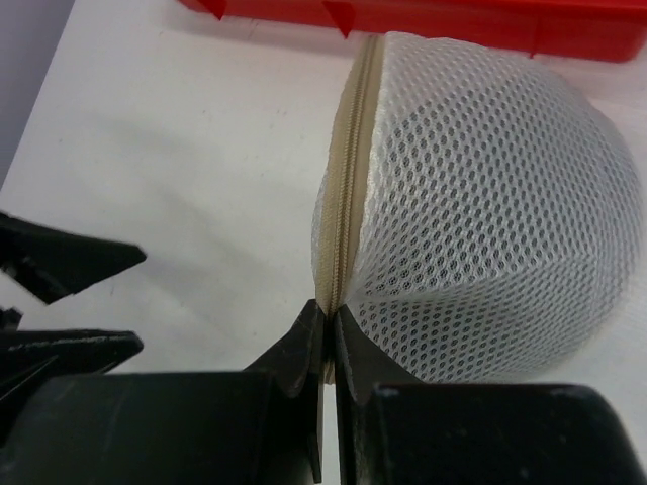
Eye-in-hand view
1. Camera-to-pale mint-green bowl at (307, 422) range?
not found
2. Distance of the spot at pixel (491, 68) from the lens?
about 148 millimeters
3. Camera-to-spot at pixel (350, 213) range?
about 122 millimeters
